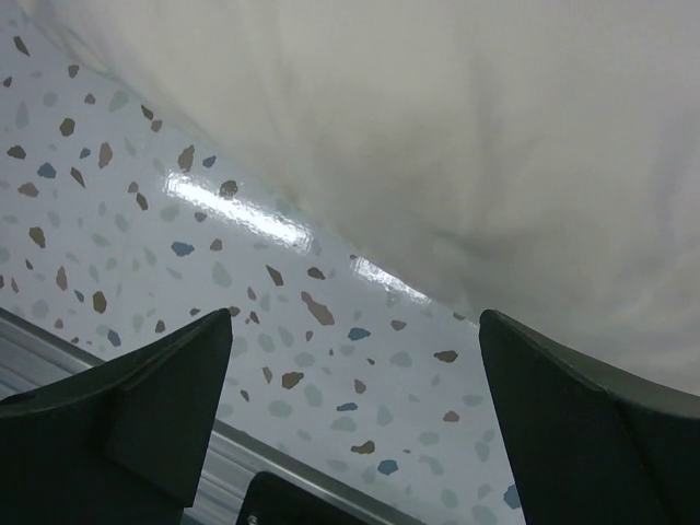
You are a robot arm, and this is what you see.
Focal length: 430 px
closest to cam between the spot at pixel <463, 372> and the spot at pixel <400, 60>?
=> spot at pixel <400, 60>
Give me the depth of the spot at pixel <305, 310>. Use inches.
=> 12.1
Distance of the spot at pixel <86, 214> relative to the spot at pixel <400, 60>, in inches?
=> 11.2
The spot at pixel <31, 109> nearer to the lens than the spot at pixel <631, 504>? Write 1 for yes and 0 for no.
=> 0
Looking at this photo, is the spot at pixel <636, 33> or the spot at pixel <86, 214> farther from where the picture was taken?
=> spot at pixel <86, 214>
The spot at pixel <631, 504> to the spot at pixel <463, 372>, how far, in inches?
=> 8.8
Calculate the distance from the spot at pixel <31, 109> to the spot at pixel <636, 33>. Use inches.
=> 16.0
